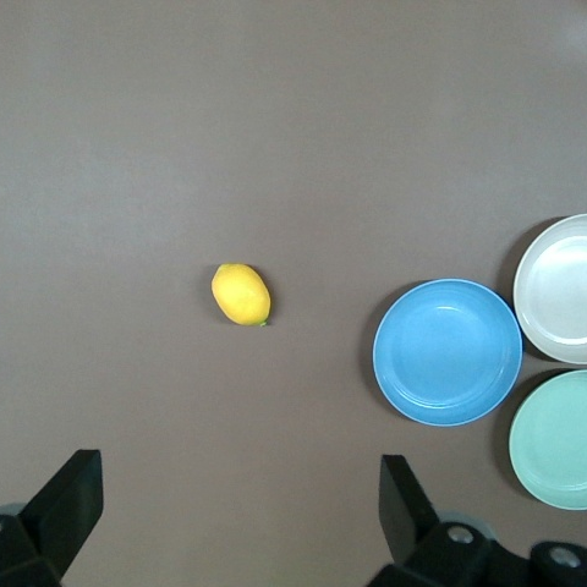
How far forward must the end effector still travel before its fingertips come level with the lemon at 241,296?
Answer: 42 cm more.
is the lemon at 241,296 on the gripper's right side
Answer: no
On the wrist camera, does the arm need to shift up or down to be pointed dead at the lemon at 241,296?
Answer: Up, as the camera sees it.
